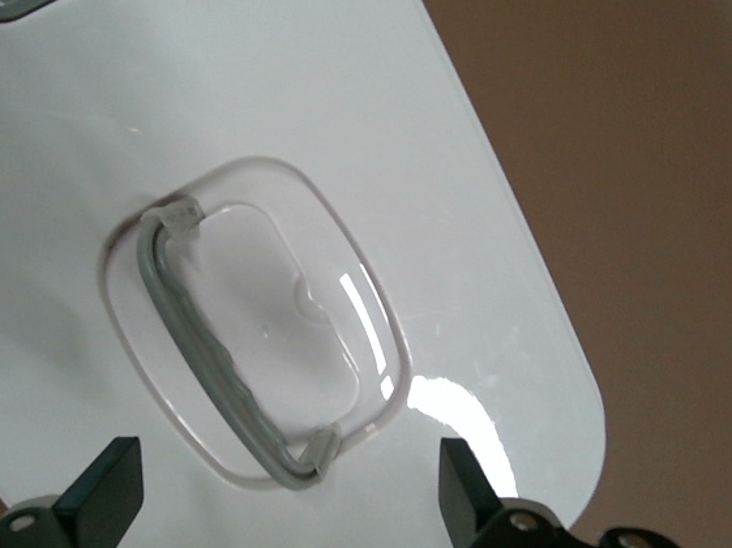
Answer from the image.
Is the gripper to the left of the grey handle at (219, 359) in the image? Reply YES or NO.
NO
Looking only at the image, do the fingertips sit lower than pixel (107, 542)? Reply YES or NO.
NO
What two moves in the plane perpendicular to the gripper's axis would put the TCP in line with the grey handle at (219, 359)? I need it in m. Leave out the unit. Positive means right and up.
[-0.037, 0.020]
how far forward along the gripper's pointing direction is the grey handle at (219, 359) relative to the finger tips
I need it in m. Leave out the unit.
0.066
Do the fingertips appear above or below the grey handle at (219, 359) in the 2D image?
below
